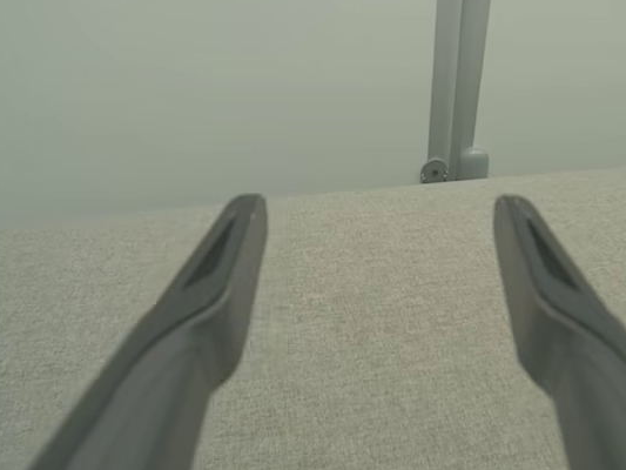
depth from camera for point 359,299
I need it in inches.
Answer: Approximately 12.1 inches.
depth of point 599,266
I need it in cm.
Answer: Approximately 31.8 centimetres.
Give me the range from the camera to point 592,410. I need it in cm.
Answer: Approximately 6.9 centimetres.
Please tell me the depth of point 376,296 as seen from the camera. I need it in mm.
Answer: Approximately 308 millimetres.
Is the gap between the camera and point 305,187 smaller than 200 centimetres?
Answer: Yes.
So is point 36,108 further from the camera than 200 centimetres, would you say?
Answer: No.
